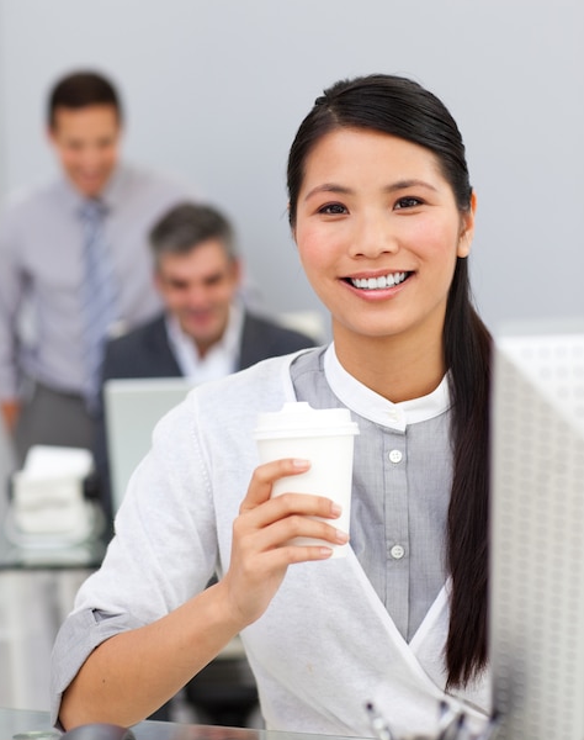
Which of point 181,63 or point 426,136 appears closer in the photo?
point 426,136

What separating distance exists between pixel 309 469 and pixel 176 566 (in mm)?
363

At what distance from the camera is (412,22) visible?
4181 mm

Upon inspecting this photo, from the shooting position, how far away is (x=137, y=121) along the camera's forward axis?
4687 millimetres

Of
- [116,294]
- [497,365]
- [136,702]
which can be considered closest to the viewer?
[497,365]

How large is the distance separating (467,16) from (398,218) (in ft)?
9.89

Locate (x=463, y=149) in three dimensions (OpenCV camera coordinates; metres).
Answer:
(0.18, -0.24, 1.39)

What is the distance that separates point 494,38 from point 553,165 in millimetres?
445

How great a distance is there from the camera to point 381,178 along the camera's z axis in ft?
4.26

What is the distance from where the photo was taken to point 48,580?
103 inches

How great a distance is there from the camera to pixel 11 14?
189 inches

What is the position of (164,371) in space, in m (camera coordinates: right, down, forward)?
(-0.33, 0.00, 3.38)

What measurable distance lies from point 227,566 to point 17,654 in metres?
1.43

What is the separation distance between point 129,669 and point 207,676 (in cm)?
195

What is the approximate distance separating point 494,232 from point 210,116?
1131 mm

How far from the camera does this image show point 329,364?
1469 mm

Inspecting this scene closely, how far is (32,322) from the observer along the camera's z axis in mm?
4625

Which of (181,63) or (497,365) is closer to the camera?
(497,365)

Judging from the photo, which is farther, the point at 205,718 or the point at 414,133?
the point at 205,718

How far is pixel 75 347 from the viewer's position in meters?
4.40

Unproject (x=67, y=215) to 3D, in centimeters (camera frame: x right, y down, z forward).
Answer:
(-77, -53, 441)

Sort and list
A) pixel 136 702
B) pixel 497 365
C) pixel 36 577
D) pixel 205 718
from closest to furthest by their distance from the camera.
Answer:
pixel 497 365 → pixel 136 702 → pixel 36 577 → pixel 205 718

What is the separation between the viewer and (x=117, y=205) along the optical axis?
4.32 metres
